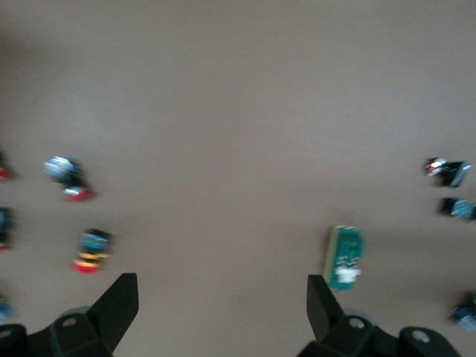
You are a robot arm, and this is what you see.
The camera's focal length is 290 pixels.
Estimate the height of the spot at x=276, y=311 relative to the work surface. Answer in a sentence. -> The spot at x=276, y=311 is 0.0 cm above the work surface.
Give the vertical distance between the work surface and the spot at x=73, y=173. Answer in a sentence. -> Measured up from the work surface, the spot at x=73, y=173 is at 1.6 cm.
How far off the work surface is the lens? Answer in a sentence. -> The lens's height over the work surface is 54.4 cm.
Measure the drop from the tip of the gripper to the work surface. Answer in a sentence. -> The tool tip's height over the work surface is 38.8 cm.
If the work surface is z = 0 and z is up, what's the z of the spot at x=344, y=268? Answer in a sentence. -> Relative to the work surface, the height of the spot at x=344, y=268 is 4.2 cm.
